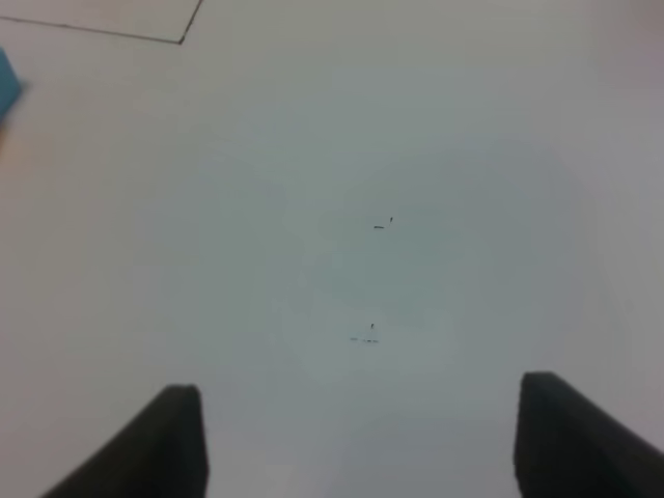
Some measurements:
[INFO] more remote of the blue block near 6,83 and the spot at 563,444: blue block near 6,83
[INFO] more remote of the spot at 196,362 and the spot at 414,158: spot at 414,158
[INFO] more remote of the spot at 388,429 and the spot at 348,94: spot at 348,94
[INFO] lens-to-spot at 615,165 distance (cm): 47.7
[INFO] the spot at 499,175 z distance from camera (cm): 46.5
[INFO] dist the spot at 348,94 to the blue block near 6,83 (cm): 25.3
